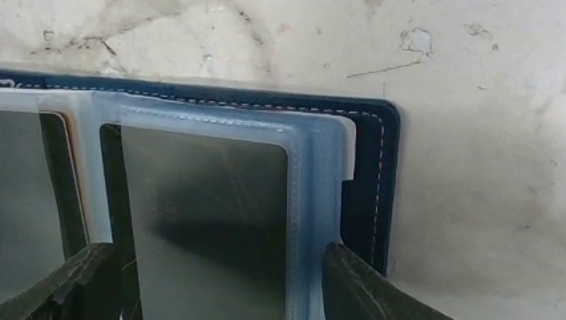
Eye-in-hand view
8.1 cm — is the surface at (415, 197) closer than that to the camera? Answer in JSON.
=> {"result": false}
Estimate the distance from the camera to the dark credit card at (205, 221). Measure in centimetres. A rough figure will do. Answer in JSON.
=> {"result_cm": 15}
